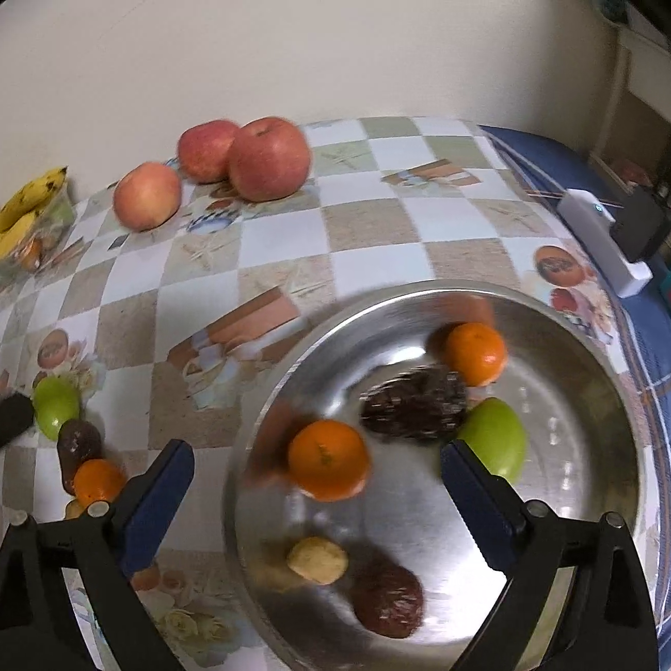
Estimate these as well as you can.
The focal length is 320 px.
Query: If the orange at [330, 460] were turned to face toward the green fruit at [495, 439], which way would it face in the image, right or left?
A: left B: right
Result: B
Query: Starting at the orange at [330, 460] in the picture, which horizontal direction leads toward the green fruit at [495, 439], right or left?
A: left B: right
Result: B
